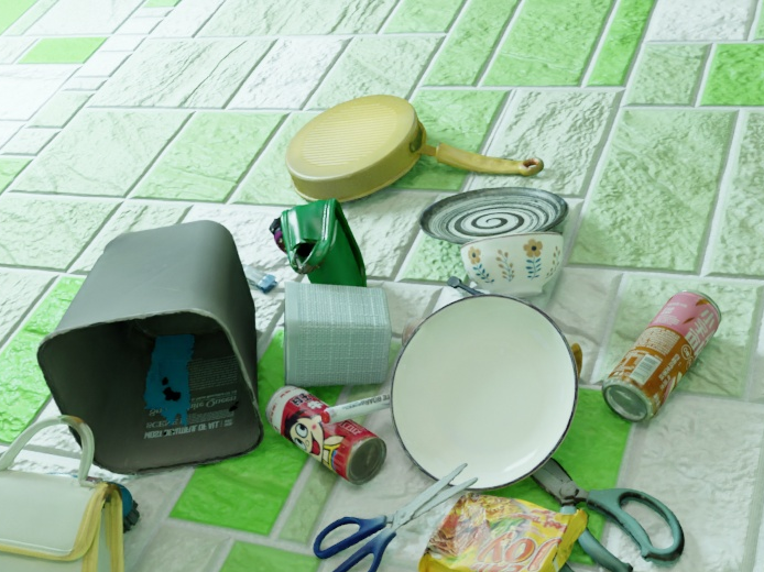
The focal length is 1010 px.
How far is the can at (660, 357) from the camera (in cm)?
99.9
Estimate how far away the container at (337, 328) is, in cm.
108.4
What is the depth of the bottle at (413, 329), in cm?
104.6
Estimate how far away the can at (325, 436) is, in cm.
102.7
